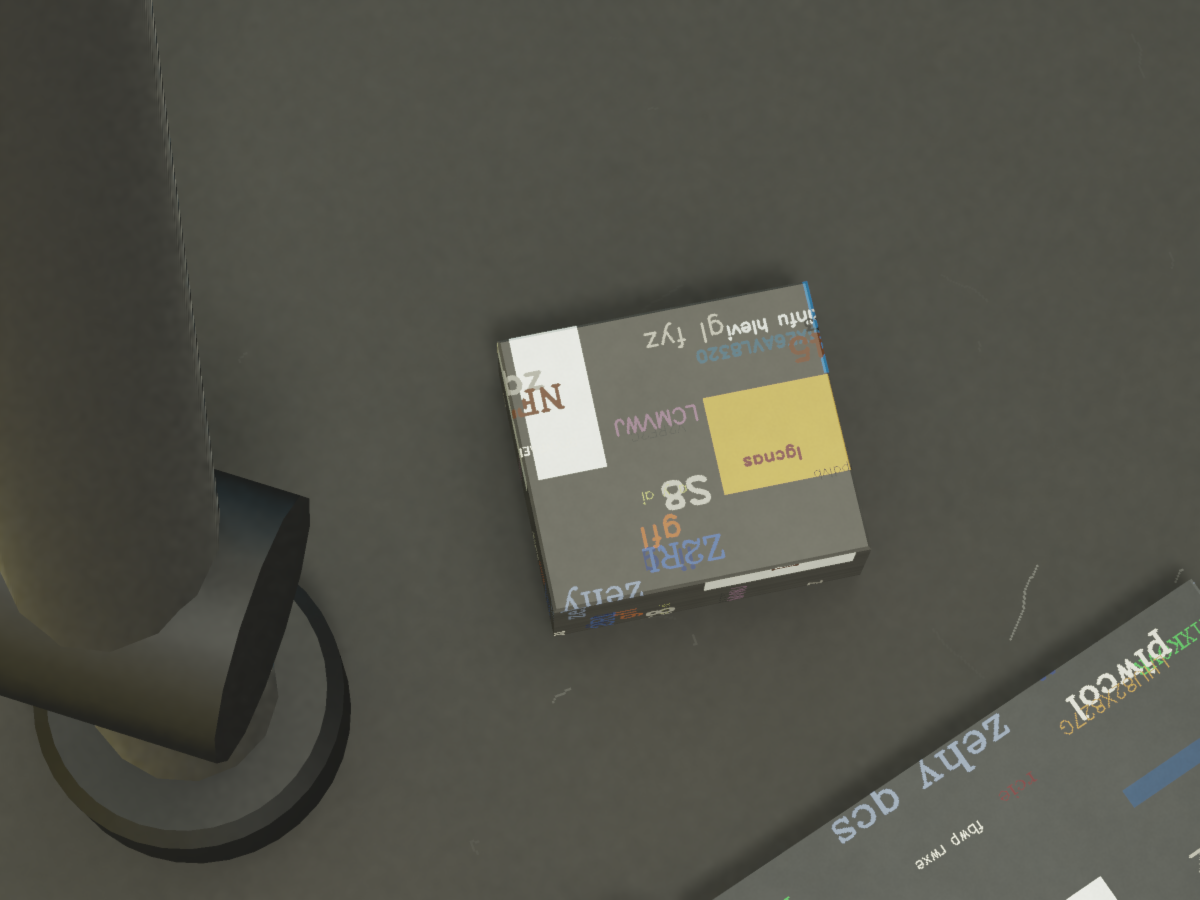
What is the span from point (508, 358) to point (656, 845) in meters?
0.132

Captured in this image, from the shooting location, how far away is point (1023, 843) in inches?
29.36

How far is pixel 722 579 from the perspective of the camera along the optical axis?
75.3 cm

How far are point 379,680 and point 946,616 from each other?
151mm

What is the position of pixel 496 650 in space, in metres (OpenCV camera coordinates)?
(-0.027, 0.053, 0.778)

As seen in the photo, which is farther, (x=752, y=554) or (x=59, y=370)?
(x=752, y=554)

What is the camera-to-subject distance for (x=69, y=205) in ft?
1.419

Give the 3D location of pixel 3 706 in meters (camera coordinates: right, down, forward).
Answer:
(-0.156, 0.067, 0.772)

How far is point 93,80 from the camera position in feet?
1.345

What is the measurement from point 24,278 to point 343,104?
1.236 ft

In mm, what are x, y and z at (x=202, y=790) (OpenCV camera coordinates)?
(-99, 84, 731)

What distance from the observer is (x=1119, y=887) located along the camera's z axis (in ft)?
2.438

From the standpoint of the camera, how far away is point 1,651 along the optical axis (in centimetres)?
60.0

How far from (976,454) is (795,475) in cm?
6.2

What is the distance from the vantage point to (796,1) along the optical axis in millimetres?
829

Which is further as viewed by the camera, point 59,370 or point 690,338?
point 690,338

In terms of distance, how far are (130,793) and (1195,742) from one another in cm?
27.0

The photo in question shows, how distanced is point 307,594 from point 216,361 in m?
0.083

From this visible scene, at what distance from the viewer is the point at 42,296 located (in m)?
0.455

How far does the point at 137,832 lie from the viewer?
2.396 ft
